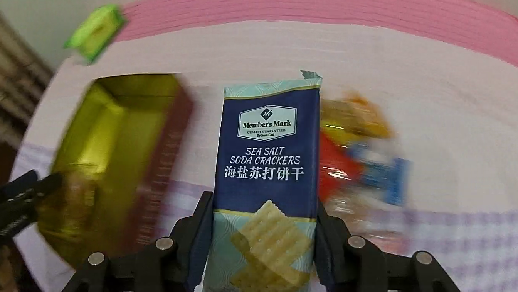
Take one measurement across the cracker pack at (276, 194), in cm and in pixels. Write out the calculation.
True size ≈ 4.4 cm
Edge pixels: (214, 192), (317, 196)
Apparent size = √((317 - 214)² + (196 - 192)²) = 103 px
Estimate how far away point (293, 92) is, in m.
0.108
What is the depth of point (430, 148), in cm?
18.2
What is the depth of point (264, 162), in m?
0.102
